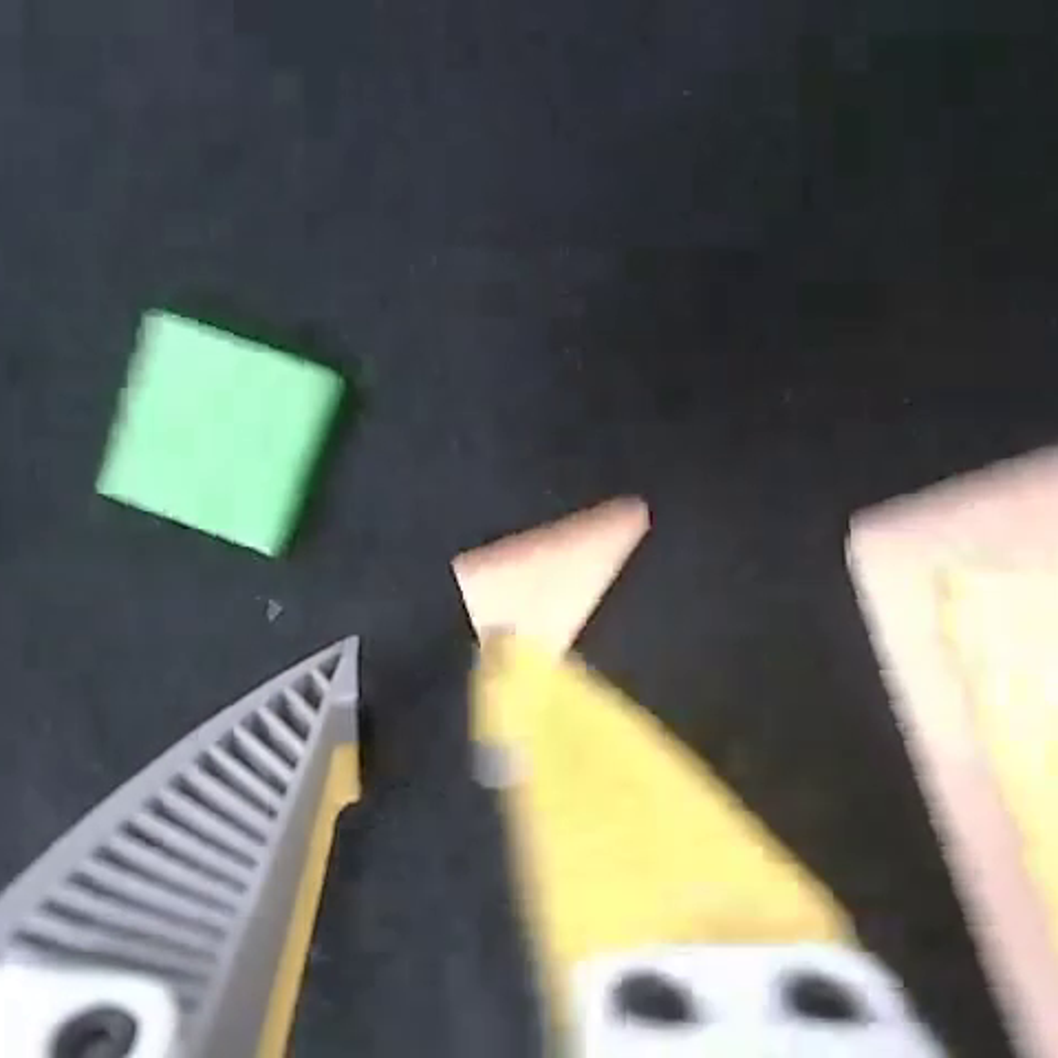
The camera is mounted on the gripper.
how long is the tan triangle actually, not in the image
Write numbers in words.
Three centimetres
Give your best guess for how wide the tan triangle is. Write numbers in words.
Two centimetres
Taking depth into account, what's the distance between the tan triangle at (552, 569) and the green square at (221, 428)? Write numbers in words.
Six centimetres
